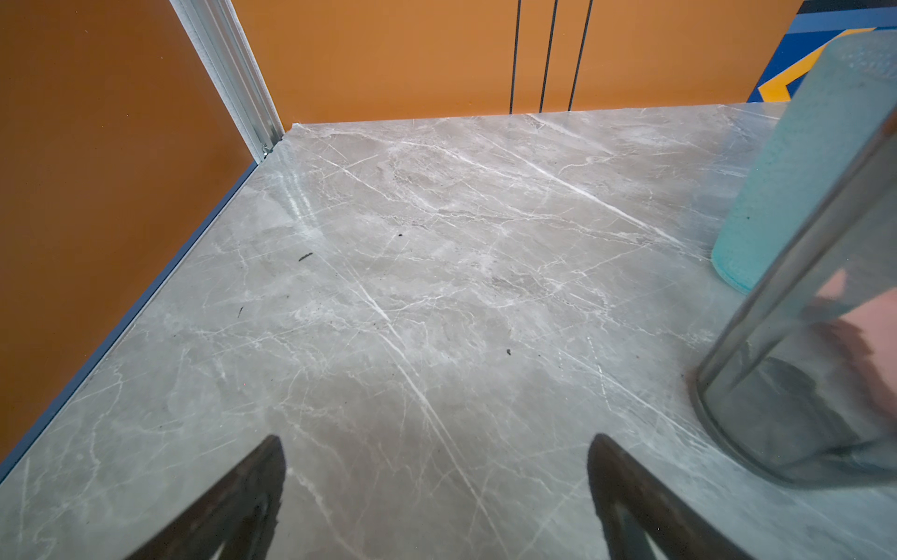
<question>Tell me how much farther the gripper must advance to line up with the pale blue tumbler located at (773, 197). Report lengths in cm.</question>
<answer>roughly 10.3 centimetres</answer>
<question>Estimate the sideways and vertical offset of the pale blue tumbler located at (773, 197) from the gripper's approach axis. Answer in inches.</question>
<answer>right by 7.0 inches / up by 1.9 inches</answer>
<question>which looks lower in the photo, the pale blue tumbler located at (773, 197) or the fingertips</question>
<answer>the fingertips</answer>
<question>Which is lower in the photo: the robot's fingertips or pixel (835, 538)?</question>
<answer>pixel (835, 538)</answer>
